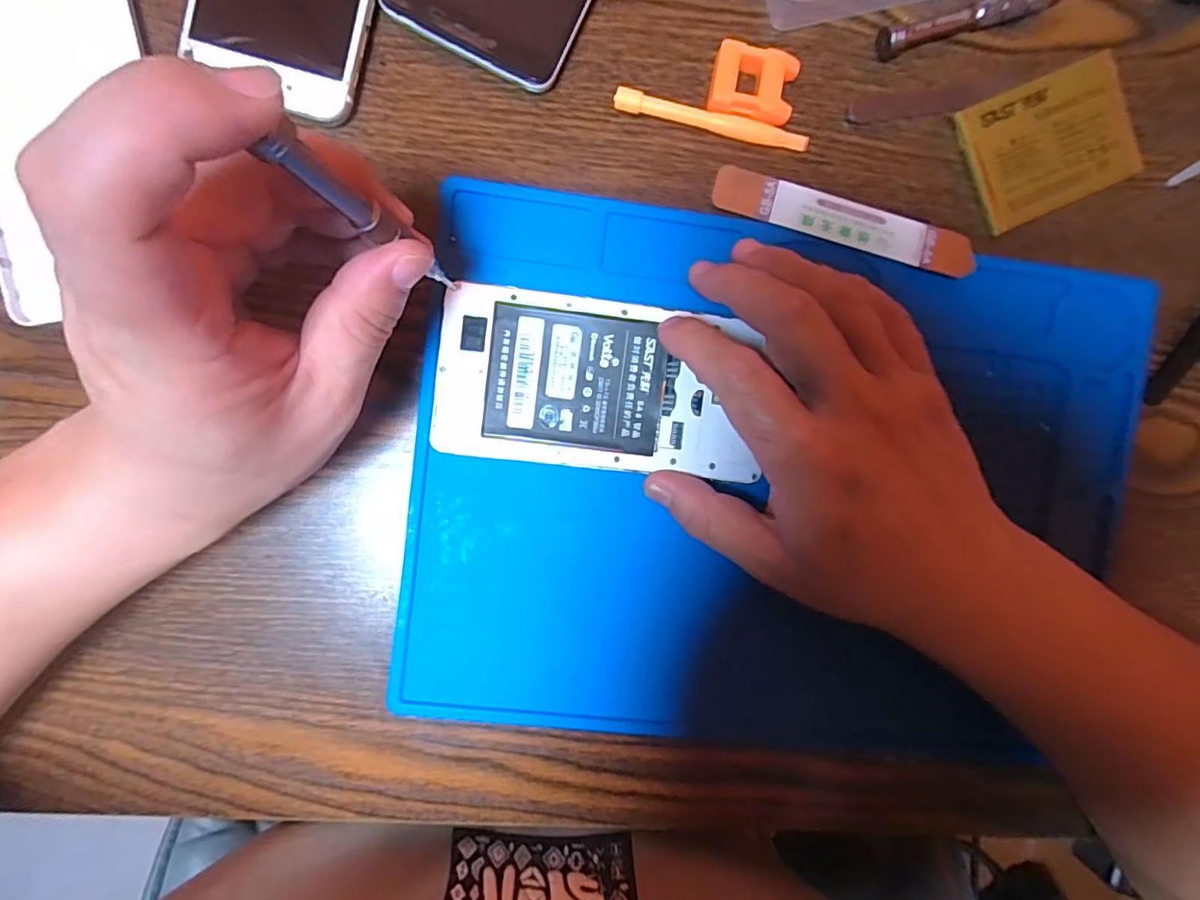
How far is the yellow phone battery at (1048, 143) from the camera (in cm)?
24.2
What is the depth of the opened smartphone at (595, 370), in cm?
23.1
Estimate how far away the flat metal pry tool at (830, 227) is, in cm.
23.9
